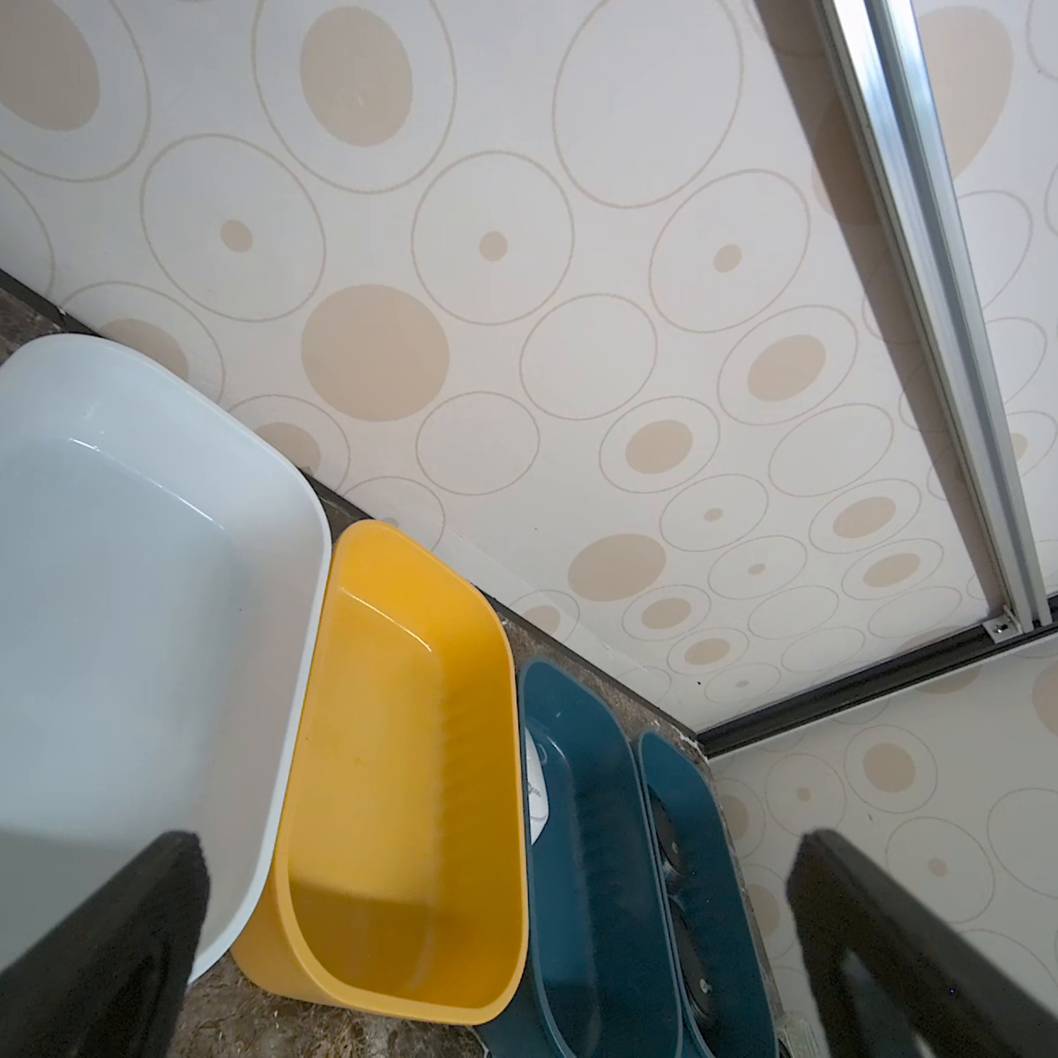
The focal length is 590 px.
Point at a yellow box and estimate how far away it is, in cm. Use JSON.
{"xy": [391, 916], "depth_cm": 33.3}
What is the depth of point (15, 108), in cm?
30.7
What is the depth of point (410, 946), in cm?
33.2
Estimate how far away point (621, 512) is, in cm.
56.9
